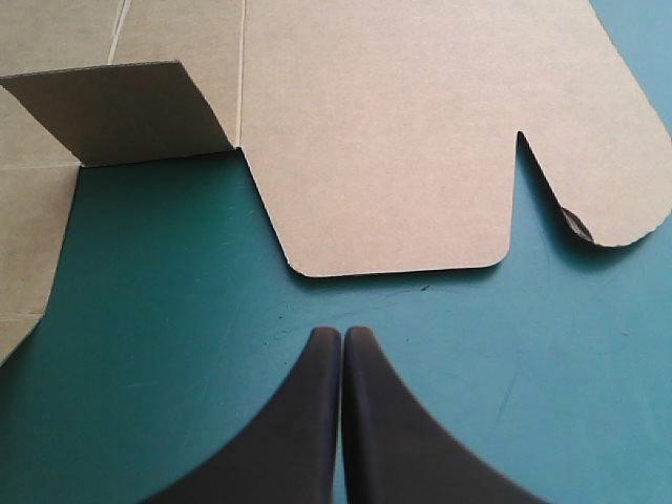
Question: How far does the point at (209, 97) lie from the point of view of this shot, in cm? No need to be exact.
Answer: 36

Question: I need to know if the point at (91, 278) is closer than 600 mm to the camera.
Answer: Yes

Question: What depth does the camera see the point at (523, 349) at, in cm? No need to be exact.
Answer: 26

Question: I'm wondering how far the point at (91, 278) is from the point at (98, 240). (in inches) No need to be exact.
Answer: 1

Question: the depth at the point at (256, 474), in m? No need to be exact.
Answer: 0.06

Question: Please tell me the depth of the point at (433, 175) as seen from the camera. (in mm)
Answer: 325

